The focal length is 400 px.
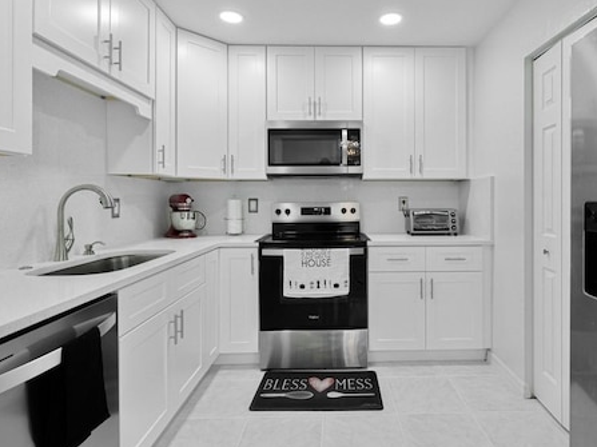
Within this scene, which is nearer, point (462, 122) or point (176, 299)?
point (176, 299)

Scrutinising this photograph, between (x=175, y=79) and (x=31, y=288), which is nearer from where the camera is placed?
(x=31, y=288)

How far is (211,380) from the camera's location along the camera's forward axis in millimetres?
2879

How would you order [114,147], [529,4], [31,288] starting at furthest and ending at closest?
[114,147] → [529,4] → [31,288]

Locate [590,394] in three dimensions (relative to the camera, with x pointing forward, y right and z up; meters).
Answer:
(1.06, 0.83, -0.48)

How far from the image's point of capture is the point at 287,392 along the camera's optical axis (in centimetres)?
260

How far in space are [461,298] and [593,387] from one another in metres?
1.87

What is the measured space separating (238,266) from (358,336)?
3.32 feet

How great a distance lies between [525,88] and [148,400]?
260 cm

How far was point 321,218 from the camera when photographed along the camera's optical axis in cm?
323

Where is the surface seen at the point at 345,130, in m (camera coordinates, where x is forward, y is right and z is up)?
(3.13, 0.38, 0.74)

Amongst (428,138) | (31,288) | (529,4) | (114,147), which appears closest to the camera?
(31,288)

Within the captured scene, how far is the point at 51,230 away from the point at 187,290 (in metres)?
0.72

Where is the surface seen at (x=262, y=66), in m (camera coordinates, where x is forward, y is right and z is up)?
(3.23, -0.28, 1.27)

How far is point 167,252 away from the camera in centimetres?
253

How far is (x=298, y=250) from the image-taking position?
2.91 meters

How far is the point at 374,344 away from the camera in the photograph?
9.66 feet

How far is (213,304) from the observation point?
2895mm

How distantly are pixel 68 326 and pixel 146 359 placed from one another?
59 centimetres

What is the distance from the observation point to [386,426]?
216cm

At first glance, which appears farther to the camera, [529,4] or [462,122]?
[462,122]

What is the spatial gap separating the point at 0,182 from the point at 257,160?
1.75 metres

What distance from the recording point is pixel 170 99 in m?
2.89
